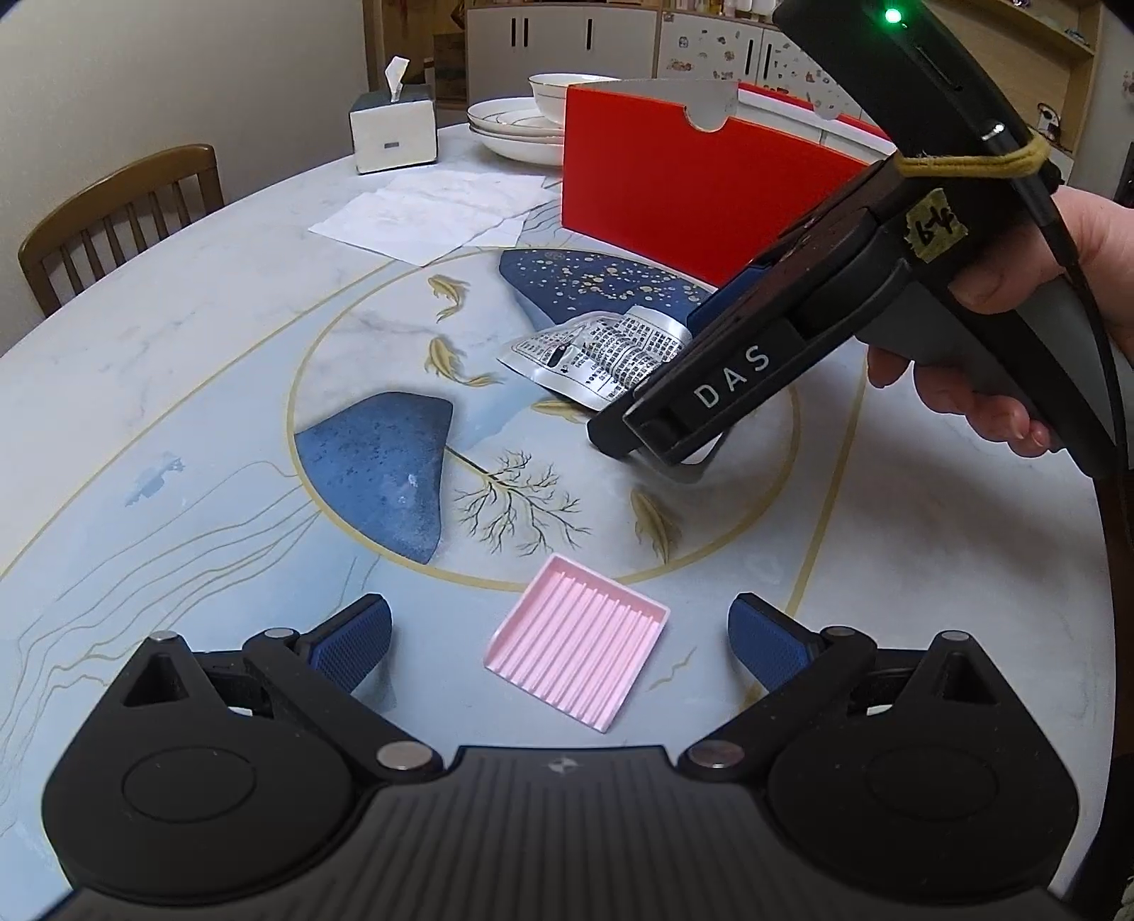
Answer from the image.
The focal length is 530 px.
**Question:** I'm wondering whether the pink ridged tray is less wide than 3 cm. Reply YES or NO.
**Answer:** NO.

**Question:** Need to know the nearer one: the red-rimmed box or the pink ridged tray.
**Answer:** The pink ridged tray.

